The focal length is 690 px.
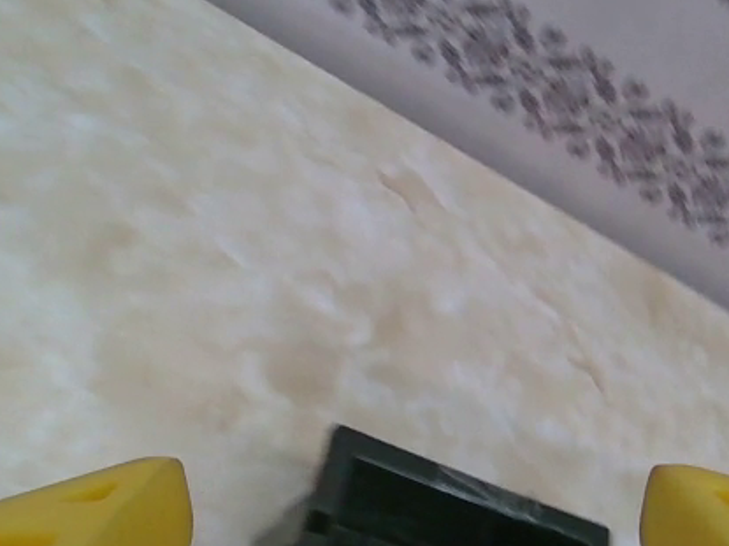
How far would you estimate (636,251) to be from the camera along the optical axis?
48.9 centimetres

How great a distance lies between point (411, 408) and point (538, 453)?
76mm

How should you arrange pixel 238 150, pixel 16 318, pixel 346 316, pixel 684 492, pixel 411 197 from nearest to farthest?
pixel 684 492, pixel 16 318, pixel 346 316, pixel 238 150, pixel 411 197

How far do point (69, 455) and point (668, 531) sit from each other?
10.04 inches

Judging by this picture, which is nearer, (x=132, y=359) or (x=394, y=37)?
(x=132, y=359)

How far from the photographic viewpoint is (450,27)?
1.352 ft

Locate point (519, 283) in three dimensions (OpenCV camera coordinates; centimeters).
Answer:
(9.6, 0.6, 42.4)

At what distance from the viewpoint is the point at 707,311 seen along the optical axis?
0.482 m

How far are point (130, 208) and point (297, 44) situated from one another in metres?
0.173

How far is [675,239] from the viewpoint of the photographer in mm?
474

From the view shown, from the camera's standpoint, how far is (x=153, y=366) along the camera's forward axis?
315 mm

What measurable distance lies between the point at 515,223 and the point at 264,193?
0.168 m

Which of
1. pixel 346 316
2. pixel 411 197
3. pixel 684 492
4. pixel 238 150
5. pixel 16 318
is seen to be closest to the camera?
pixel 684 492

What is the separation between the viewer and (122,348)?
31.3 centimetres

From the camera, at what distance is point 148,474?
0.087m

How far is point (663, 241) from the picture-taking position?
47.9cm

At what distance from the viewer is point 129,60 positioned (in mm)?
394

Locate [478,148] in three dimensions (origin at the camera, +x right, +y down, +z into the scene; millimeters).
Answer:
(78, -86, 467)

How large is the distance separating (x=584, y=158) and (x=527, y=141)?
39mm

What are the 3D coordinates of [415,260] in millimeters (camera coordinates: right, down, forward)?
(30, -7, 402)

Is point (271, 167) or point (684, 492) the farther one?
point (271, 167)

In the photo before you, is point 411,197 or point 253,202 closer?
point 253,202

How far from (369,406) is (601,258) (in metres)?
0.214
